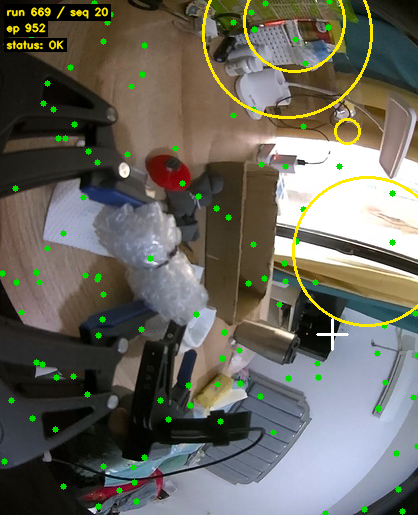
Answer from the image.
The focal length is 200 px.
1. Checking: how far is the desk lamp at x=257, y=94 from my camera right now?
~29.0 cm
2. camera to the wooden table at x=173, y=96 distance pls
~19.0 cm
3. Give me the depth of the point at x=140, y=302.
~10.4 cm
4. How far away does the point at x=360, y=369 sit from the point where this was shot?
~140.3 cm
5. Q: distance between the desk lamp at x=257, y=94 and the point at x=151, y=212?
~38.6 cm
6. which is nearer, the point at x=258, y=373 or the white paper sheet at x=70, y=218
the white paper sheet at x=70, y=218
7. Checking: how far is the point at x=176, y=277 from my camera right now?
~10.1 cm
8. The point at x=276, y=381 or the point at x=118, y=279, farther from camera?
the point at x=276, y=381
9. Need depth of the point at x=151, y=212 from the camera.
~9.2 cm
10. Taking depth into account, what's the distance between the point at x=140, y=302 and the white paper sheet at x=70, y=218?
~11.1 cm
